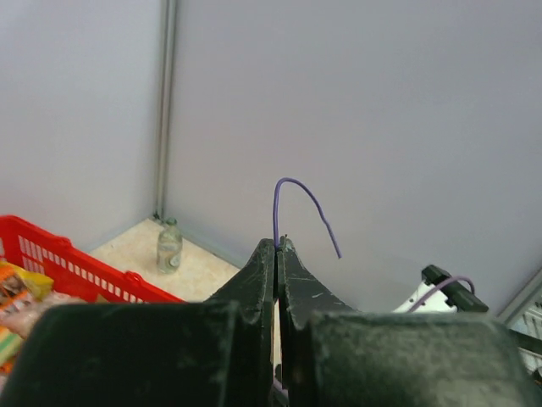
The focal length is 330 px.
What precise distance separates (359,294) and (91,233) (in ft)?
2.546

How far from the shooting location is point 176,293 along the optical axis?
2.888 feet

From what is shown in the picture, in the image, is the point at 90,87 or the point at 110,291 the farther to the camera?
the point at 90,87

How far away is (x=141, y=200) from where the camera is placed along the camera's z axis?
1057 millimetres

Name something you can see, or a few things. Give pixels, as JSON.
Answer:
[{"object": "thin purple wire", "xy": [291, 180]}]

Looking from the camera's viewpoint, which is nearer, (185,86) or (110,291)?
(110,291)

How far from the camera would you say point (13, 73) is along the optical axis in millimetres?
591

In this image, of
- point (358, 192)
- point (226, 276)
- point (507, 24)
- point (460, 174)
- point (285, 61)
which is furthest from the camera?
point (226, 276)

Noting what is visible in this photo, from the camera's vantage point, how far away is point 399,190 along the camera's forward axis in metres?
0.767

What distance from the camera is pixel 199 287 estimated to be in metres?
0.915

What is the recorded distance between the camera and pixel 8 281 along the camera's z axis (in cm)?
63.0

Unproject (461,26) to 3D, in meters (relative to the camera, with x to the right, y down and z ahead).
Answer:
(0.340, -0.323, 0.596)

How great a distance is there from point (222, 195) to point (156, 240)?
0.834ft

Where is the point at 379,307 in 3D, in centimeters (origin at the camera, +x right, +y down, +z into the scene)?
(29.4, 29.0, 92.6)

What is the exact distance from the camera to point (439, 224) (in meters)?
0.758

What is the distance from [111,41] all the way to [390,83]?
0.618 m

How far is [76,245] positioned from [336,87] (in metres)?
0.787

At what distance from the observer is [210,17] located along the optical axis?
795 mm
